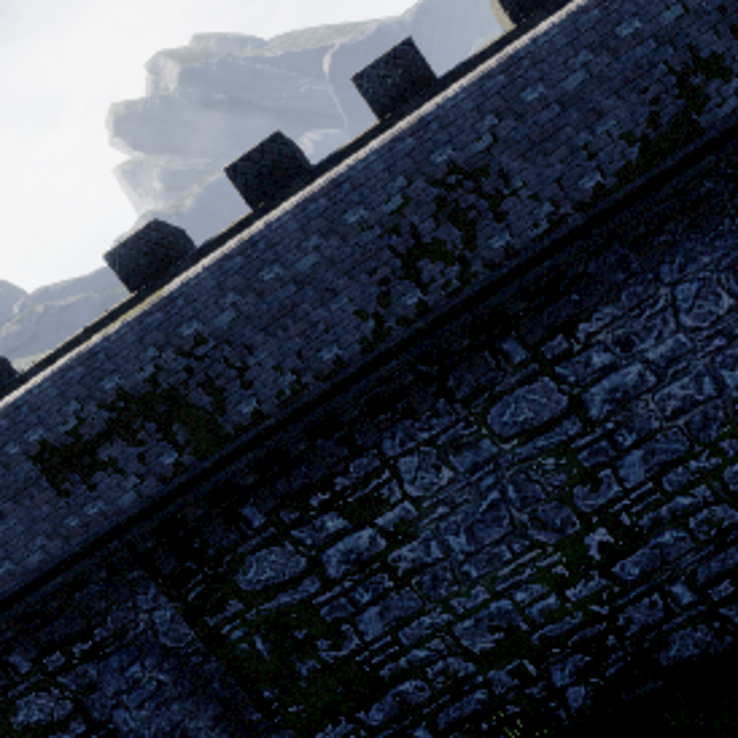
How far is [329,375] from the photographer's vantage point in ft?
42.7

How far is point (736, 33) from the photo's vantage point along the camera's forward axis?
11.4 meters

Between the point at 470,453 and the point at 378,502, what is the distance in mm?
1679

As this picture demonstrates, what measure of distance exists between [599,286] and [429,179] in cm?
315

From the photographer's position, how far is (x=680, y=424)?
1385 cm

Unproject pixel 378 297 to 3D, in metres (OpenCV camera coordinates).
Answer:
(0.11, -1.10, 12.63)

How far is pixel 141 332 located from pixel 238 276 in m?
1.73

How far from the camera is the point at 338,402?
13248 mm

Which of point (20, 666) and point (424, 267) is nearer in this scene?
point (424, 267)

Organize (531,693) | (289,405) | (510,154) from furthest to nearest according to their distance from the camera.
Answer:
(531,693)
(289,405)
(510,154)

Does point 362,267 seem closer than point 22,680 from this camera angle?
Yes

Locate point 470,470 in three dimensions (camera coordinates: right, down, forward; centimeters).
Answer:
(156, 153, 1410)

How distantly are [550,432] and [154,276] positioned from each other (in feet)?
26.9

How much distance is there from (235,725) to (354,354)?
6.97m

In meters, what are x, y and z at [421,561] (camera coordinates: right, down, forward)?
(0.81, 3.05, 14.62)

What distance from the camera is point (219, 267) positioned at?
1247 centimetres

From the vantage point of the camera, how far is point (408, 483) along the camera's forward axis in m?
14.2

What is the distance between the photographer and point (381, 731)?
51.5ft

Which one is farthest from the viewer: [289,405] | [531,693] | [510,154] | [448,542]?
[531,693]

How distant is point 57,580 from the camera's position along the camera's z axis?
562 inches

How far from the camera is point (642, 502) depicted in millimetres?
14285

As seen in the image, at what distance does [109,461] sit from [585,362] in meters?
7.53

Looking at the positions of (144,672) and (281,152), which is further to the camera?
(281,152)
